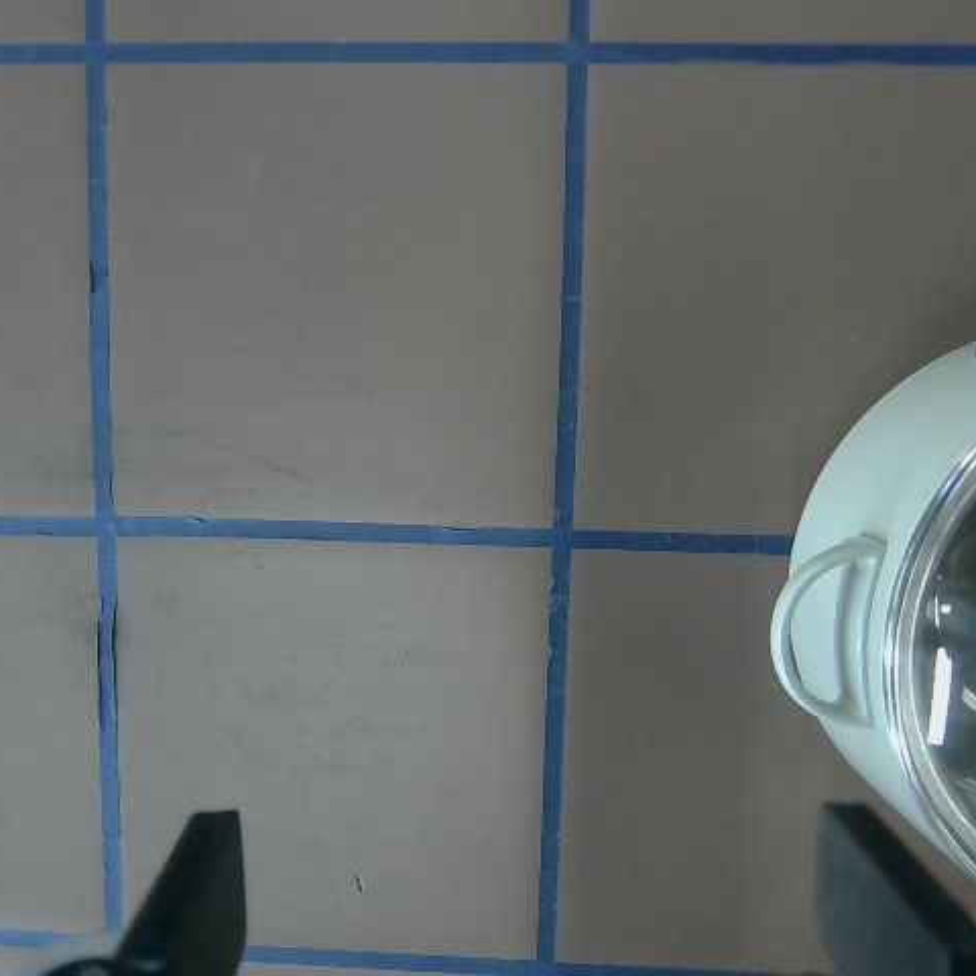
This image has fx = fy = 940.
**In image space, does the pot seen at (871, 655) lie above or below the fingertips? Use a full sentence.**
The pot seen at (871, 655) appears above the fingertips in the picture.

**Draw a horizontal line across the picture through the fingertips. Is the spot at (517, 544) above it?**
Yes.

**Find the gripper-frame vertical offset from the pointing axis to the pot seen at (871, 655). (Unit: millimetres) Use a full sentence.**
The TCP, moving up or down in the gripper's own frame to center on the pot seen at (871, 655), needs to go 23 mm down.

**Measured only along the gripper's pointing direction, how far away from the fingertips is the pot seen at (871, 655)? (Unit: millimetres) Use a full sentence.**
The pot seen at (871, 655) lies ahead of the gripper tips, along the gripper axis, by 184 mm.

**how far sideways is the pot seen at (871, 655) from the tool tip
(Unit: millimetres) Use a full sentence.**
The lateral offset of the pot seen at (871, 655) from the gripper fingertips is 143 mm right.

